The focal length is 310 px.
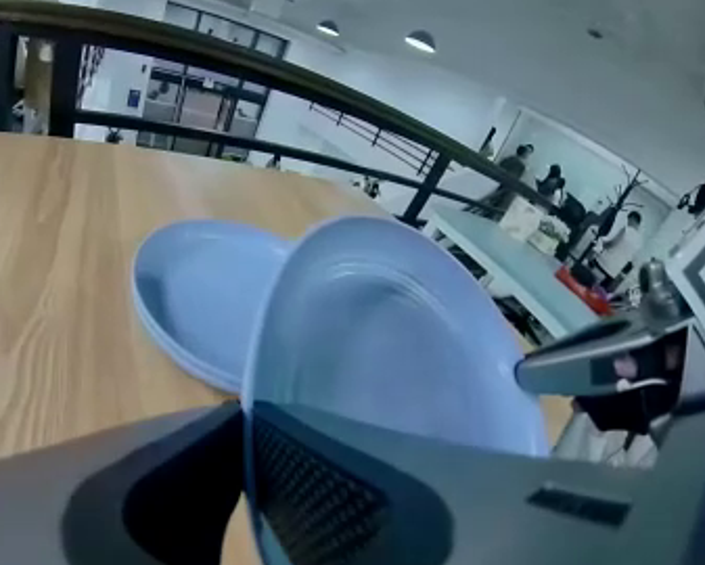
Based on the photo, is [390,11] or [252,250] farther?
[390,11]

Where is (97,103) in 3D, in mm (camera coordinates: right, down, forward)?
(-2490, -1863, 2169)

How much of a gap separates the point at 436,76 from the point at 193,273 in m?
6.593

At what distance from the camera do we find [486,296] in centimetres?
24.8

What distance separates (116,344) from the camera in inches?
8.42

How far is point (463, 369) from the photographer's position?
229 millimetres

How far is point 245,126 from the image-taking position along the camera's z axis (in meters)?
6.463

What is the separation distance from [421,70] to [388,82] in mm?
758

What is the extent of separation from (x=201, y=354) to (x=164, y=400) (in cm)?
5.3

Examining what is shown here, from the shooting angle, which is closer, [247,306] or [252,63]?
[247,306]

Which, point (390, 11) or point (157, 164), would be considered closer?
point (157, 164)

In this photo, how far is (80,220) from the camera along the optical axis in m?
0.281

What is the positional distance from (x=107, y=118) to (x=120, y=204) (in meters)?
0.392

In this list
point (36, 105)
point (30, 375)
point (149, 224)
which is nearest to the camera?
point (30, 375)

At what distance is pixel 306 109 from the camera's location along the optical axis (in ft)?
22.073

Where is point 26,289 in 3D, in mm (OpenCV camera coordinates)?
(-288, 16, 185)

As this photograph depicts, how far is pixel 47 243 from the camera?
230 millimetres

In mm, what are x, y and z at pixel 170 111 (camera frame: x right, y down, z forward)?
(-3659, -3678, 5284)

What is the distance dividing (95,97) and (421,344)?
3.961m

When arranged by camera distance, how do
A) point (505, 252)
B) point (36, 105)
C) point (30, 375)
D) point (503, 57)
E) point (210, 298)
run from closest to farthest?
point (30, 375), point (210, 298), point (36, 105), point (505, 252), point (503, 57)

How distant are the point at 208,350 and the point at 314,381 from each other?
0.151 meters

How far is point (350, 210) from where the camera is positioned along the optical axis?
2.472ft

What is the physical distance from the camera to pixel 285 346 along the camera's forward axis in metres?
0.146
